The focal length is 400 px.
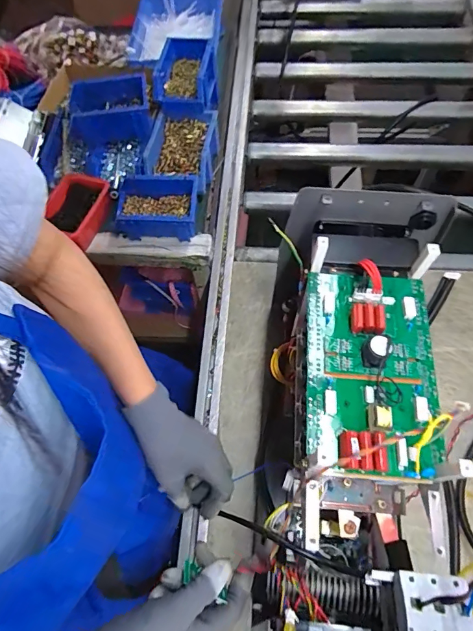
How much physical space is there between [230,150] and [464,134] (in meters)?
0.623

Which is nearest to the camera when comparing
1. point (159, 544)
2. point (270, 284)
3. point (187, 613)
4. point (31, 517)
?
point (31, 517)

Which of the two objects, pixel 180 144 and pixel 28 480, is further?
pixel 180 144

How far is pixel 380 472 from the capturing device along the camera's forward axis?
14.30 inches

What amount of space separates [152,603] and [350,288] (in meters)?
0.367

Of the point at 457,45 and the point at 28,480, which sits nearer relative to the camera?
the point at 28,480

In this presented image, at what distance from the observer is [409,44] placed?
1.112 meters

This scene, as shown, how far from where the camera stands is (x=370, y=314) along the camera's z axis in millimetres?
424

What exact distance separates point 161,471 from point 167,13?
3.708 ft

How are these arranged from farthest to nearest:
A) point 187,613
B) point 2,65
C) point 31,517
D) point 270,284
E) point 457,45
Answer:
point 457,45, point 2,65, point 270,284, point 187,613, point 31,517

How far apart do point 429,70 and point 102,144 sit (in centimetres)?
86.1

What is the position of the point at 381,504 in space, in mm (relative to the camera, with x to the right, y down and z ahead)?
(170, 220, 457)

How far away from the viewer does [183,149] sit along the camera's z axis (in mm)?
827

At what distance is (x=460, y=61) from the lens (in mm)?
1031

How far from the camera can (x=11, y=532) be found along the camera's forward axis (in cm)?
25.1

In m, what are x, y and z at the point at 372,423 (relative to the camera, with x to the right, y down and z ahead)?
(0.132, 0.105, 0.382)

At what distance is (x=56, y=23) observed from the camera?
102.9 cm

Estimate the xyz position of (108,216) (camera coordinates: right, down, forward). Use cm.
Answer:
(-24.5, -18.9, 77.1)

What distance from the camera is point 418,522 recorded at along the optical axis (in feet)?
1.841

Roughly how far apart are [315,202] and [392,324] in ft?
0.543

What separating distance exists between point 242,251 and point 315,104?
1.515ft

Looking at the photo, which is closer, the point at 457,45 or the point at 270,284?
the point at 270,284

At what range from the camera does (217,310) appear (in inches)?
29.24
